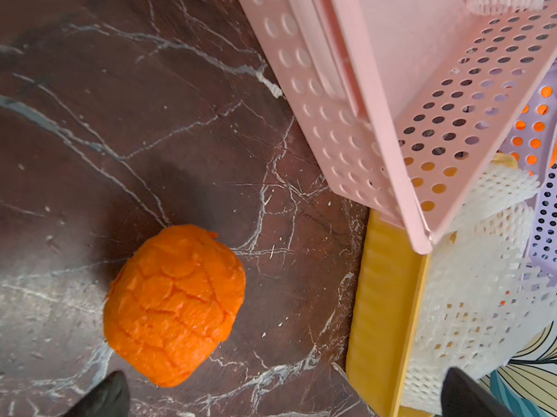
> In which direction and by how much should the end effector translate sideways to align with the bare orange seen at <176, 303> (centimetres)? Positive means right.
-4.2
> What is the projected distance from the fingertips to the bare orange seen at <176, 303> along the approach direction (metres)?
0.032
